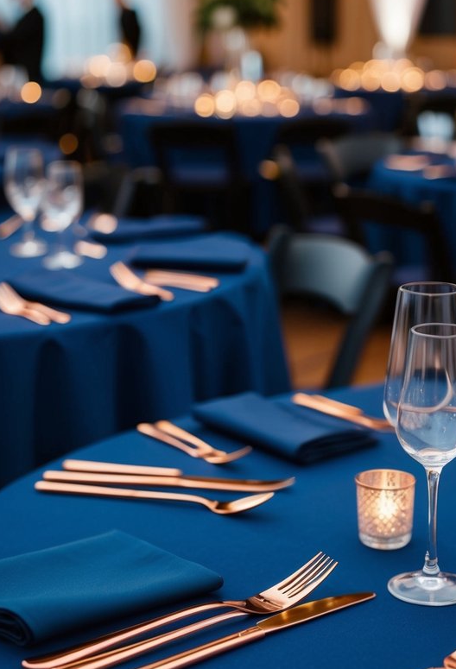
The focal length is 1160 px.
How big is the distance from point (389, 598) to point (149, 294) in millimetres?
1405

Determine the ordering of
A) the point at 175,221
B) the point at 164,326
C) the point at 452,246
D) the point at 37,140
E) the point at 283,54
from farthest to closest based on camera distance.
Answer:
the point at 283,54 → the point at 37,140 → the point at 452,246 → the point at 175,221 → the point at 164,326

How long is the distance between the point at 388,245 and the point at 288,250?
1997 millimetres

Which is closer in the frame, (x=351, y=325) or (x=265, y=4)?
(x=351, y=325)

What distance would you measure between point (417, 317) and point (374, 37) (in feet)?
44.9

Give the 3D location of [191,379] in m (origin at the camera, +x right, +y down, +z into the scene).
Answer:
(-0.08, 0.10, 2.67)

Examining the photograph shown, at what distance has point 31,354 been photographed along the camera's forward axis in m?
2.36

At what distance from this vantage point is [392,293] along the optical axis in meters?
4.38

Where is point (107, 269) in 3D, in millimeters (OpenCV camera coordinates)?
(-299, -161, 2883)

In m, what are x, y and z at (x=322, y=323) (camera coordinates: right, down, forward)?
(0.50, -0.06, 6.16)

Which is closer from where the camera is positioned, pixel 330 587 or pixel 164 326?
pixel 330 587

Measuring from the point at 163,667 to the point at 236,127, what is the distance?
6.26 metres

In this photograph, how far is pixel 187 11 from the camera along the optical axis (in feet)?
55.3

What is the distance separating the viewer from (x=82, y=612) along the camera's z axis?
3.74 ft

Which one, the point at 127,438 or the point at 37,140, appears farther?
the point at 37,140

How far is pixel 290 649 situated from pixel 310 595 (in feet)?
0.38

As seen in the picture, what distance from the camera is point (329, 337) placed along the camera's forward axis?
582 centimetres

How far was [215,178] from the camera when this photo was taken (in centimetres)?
716

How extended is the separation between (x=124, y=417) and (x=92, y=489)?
3.56ft

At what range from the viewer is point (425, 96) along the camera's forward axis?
358 inches

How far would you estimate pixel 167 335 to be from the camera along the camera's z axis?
2550 millimetres

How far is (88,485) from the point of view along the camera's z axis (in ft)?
5.06

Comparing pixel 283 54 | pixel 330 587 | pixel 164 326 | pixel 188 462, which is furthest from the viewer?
pixel 283 54
